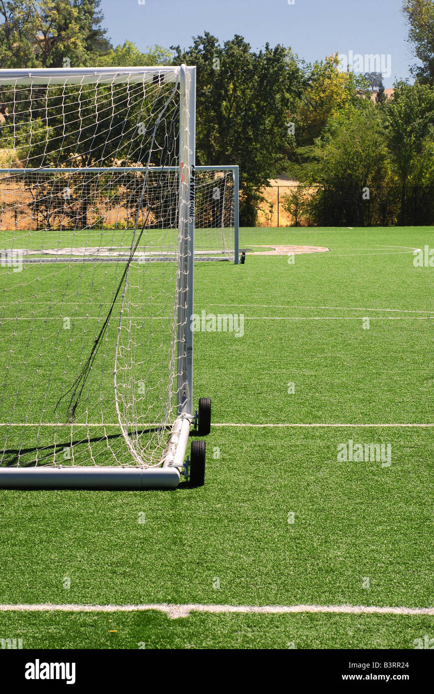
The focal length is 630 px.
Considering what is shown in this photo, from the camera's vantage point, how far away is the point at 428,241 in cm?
2316

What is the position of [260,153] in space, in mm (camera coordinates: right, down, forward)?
(2442, -10844, 35438)

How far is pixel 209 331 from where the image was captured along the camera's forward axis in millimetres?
8438

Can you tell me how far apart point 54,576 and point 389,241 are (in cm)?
2160

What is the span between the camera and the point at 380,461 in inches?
174

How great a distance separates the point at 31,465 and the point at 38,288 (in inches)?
344

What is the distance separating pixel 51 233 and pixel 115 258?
28.6 ft

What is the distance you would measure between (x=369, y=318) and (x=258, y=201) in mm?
27334

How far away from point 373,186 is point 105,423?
3245 cm

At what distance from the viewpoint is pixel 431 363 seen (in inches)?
268

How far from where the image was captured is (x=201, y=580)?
2984 millimetres

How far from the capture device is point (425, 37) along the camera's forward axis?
48906mm

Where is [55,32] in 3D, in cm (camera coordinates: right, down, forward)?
(-1257, -2445, 4931)

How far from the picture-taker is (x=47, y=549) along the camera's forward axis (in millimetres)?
3248

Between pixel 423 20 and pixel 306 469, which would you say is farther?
pixel 423 20

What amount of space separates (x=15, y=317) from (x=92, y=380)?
370 centimetres

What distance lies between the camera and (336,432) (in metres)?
4.89

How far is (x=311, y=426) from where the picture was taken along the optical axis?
503 cm

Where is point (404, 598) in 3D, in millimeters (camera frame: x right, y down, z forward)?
(841, 1129, 2842)
